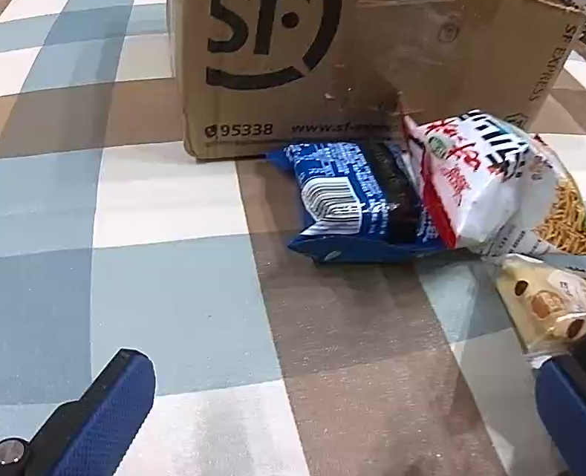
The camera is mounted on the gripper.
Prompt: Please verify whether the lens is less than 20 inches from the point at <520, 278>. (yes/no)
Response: Yes

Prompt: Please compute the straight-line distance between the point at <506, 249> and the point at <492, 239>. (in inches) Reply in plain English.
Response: 0.6 inches or so.

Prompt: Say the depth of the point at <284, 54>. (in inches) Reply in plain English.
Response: Around 8.0 inches.

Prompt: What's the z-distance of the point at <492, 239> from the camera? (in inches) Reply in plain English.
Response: 7.5 inches from the camera.

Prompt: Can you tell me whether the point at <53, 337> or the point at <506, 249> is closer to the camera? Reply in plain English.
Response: The closer one is the point at <53, 337>.

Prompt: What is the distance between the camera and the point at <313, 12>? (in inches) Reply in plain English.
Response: I'd say 7.4 inches.

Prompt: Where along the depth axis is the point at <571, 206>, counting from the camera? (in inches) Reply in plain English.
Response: Somewhere near 7.5 inches.

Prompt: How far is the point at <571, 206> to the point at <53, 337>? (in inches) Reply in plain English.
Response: 9.6 inches

